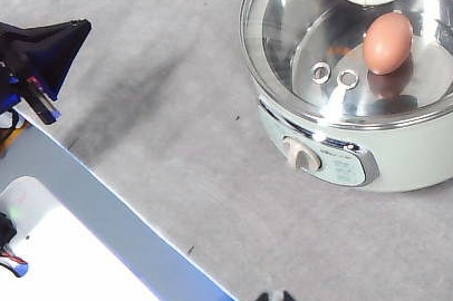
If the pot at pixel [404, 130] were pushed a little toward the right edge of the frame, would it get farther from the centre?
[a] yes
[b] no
a

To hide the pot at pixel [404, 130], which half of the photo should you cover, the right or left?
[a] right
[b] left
a

